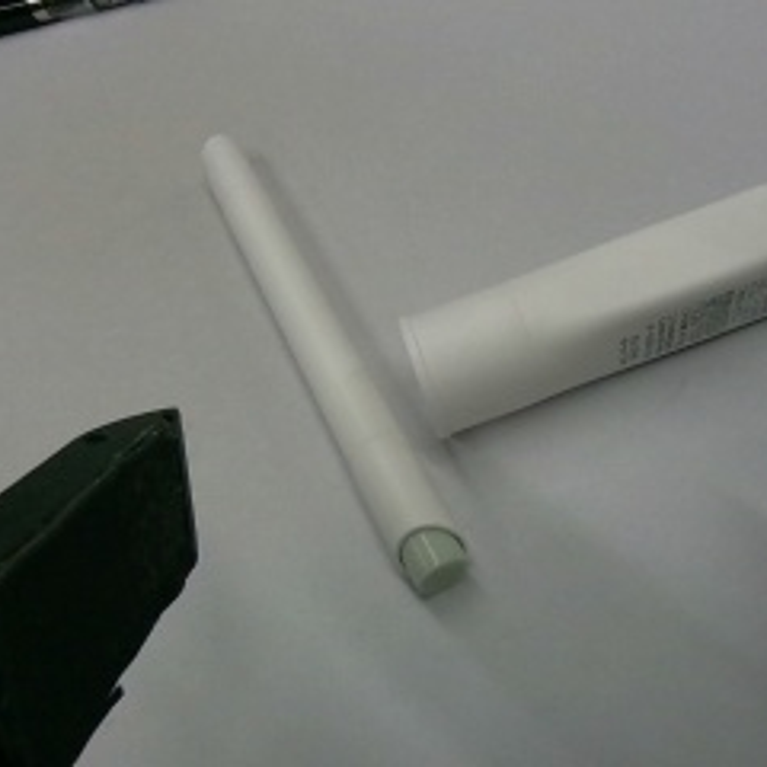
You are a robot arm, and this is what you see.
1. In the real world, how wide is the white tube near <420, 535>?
1.2 centimeters
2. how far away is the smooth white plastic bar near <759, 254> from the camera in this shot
12.6 centimeters
